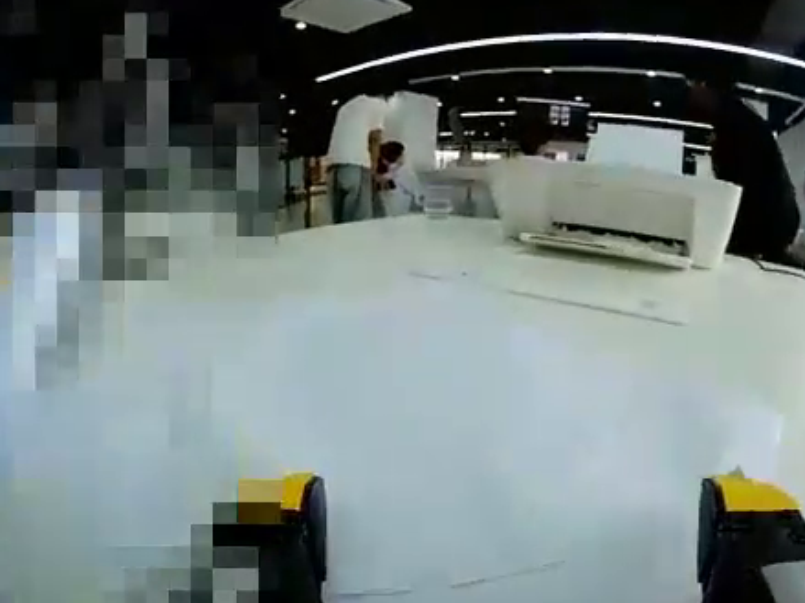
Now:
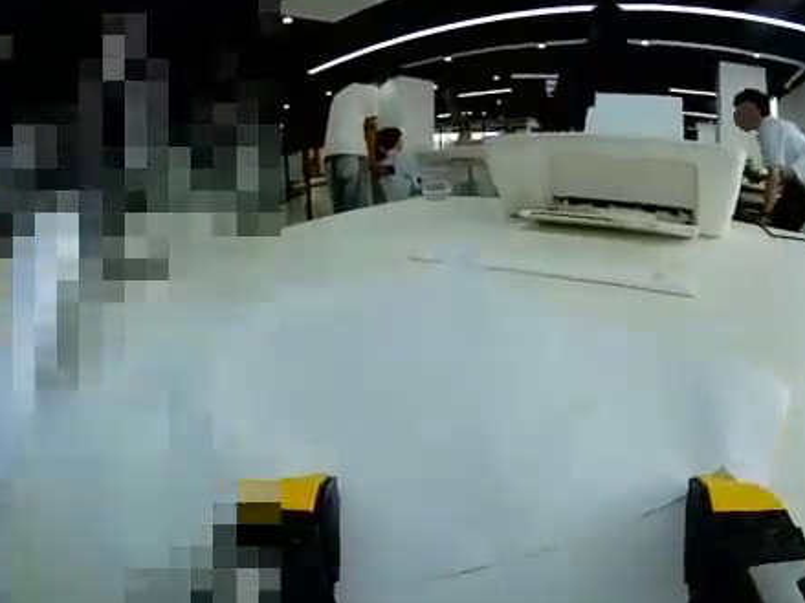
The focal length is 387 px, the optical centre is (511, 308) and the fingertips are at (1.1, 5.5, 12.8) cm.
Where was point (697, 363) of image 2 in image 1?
[684, 392]
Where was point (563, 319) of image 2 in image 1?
[554, 344]
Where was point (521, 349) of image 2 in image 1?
[511, 371]
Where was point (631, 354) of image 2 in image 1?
[619, 381]
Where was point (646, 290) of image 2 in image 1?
[639, 317]
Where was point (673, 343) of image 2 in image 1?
[661, 372]
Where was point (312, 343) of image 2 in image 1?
[304, 351]
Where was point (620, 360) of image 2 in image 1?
[607, 386]
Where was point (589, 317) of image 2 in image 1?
[579, 343]
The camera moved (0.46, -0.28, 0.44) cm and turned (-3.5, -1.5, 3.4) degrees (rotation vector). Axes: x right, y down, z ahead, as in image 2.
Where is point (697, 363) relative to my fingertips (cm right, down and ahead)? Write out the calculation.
Same point in image 1: (684, 392)
Lens distortion: too large to triangulate
Estimated depth ≈ 20.2 cm
Right of the camera ≈ 10.7 cm
Down from the camera ≈ 3.2 cm
From the fingertips = (right, down, depth) − fingertips = (10.7, 3.2, 20.2) − (1.1, 5.5, 12.8) = (9.6, -2.3, 7.4) cm
Between the fingers? no
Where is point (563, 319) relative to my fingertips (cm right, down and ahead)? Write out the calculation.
Same point in image 1: (554, 344)
Lens distortion: small
Corrected for the turn = (554, 344) rotated by (3.5, 1.5, -3.4) degrees = (565, 317)
Parallax in x = 565 − 563 = 2 px, too small to triangulate
Estimated depth ≈ 26.2 cm
Right of the camera = (x − centre x) × depth / focal length = (563 − 511) × 26.2 / 387 = 3.5 cm
Down from the camera = (y − centre y) × depth / focal length = (319 − 308) × 26.2 / 387 = 0.7 cm
From the fingertips = (right, down, depth) − fingertips = (3.5, 0.7, 26.2) − (1.1, 5.5, 12.8) = (2.4, -4.8, 13.4) cm
Between the fingers? no
